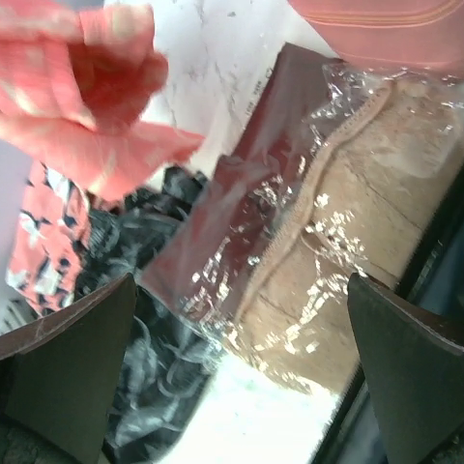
**Taking x to grow rightward, would the offset dx = x_object - x_centre for the garment at x=380, y=174 be negative or positive?**
Positive.

**Could the gripper sweep through the whole right half of the photo and hit the part of the small pink case at x=451, y=38?**
Yes.

